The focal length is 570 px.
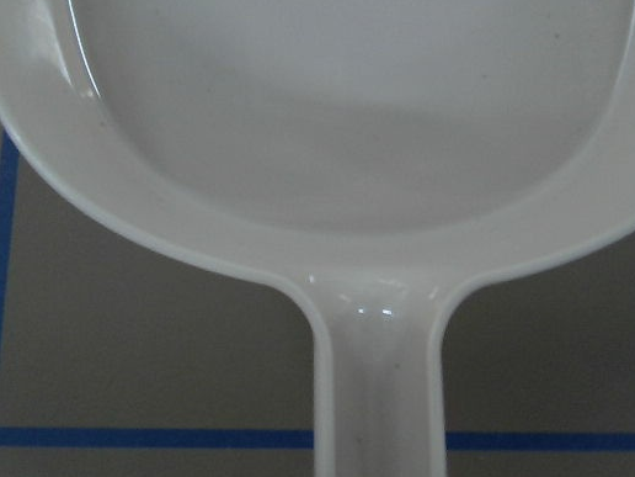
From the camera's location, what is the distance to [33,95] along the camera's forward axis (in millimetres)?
174

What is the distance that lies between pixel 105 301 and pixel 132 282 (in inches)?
0.69

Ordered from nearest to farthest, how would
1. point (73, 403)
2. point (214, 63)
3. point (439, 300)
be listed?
point (439, 300), point (214, 63), point (73, 403)

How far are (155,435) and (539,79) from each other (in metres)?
0.26

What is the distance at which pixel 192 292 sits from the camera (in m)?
0.33

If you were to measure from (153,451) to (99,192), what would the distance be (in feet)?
0.67

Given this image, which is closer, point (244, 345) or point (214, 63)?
point (214, 63)

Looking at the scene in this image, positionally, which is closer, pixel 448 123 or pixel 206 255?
pixel 206 255

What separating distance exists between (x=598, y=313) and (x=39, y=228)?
326 mm

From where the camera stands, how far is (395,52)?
7.59 inches

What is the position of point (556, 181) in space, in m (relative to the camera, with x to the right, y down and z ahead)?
(0.079, -0.019, 0.186)

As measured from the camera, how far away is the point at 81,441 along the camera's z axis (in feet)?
1.03

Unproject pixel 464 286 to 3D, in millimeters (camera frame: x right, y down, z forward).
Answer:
(38, 13, 149)

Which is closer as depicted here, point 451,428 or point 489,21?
point 489,21

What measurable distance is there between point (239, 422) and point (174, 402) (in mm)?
38

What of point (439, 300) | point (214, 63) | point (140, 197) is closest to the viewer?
point (439, 300)

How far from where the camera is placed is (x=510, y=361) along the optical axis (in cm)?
33.0

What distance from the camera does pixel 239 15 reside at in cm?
19.4

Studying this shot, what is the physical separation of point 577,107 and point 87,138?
6.31 inches

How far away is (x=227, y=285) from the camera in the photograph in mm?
327

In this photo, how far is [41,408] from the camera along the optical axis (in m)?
0.32

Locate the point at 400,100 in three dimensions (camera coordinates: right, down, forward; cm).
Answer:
(2.8, -4.6, 19.2)

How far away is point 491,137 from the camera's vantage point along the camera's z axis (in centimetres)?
19.1
